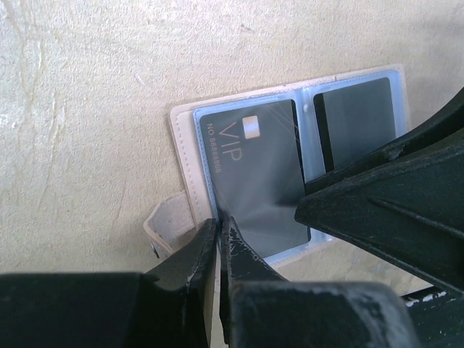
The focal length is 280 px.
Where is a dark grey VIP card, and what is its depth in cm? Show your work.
Position in the image: (250, 141)
Endpoints: (245, 107), (273, 254)
Apparent size = sqrt((273 - 245)^2 + (254 - 107)^2) = 150 px
Physical size ≈ 8.5 cm
Distance from the camera = focal length * physical size / apparent size = 280 * 8.5 / 150 = 15.9 cm
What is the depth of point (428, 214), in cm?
11.6
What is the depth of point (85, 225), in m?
0.13
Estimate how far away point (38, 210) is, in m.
0.12
